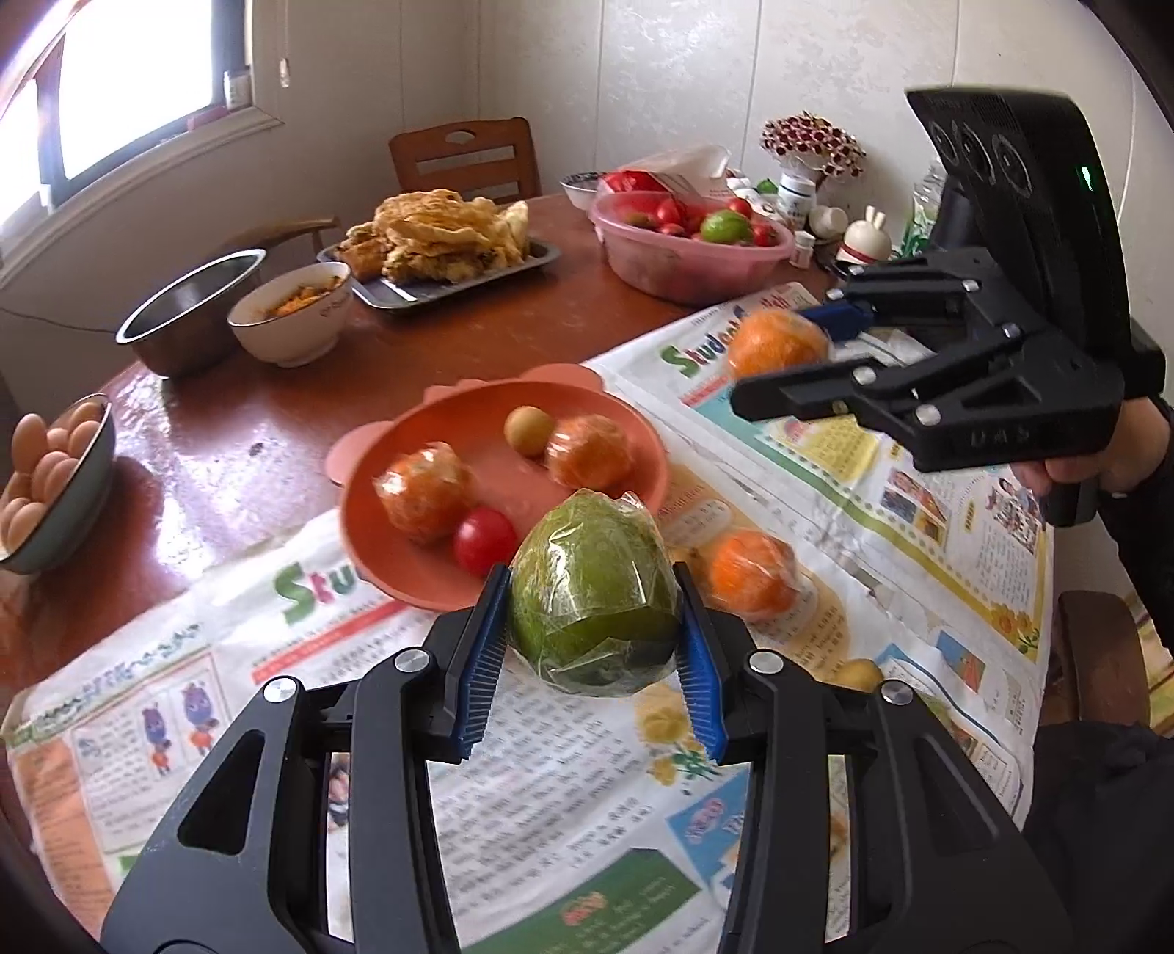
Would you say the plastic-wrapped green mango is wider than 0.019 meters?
Yes.

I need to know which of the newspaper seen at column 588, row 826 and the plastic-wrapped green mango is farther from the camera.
In this photo, of the newspaper seen at column 588, row 826 and the plastic-wrapped green mango, the more distant one is the newspaper.

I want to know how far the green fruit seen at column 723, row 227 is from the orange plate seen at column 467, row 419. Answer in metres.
The distance from the green fruit seen at column 723, row 227 to the orange plate seen at column 467, row 419 is 0.290 meters.

